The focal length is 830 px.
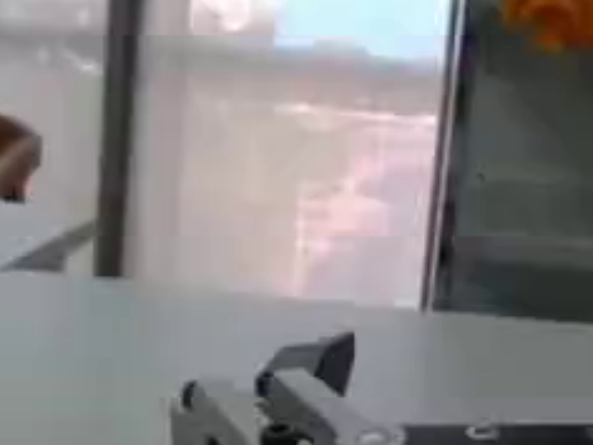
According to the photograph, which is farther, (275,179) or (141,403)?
(275,179)

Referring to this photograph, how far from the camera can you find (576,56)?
1.436 meters

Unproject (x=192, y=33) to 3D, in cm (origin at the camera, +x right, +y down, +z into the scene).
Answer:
(-21.2, -39.9, 179.3)

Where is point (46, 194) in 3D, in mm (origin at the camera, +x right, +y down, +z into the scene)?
(-520, -66, 1923)

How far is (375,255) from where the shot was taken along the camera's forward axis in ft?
5.916

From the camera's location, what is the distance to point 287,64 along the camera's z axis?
1.762 meters

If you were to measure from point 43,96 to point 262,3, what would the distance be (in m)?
0.508

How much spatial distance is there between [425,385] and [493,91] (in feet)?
3.441

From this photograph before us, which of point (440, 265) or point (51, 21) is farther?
point (51, 21)

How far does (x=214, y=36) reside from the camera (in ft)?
5.856

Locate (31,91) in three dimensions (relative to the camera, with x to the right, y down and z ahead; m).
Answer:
(-0.547, -0.283, 1.884)

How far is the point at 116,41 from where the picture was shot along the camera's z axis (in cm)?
181.4

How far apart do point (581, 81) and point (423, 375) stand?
107.2 cm

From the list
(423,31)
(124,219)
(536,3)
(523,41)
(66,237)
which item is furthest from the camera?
(124,219)

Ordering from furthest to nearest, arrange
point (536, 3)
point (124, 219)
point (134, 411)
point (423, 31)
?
1. point (124, 219)
2. point (423, 31)
3. point (536, 3)
4. point (134, 411)

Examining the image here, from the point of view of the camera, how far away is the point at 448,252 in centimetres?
106.7

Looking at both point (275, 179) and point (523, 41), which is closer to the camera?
point (523, 41)

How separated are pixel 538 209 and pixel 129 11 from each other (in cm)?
97.5

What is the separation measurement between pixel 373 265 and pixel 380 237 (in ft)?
0.207

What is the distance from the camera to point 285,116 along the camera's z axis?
178.6 centimetres

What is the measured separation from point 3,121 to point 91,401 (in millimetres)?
1325

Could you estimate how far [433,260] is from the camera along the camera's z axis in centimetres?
107.6

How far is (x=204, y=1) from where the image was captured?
177.4 centimetres
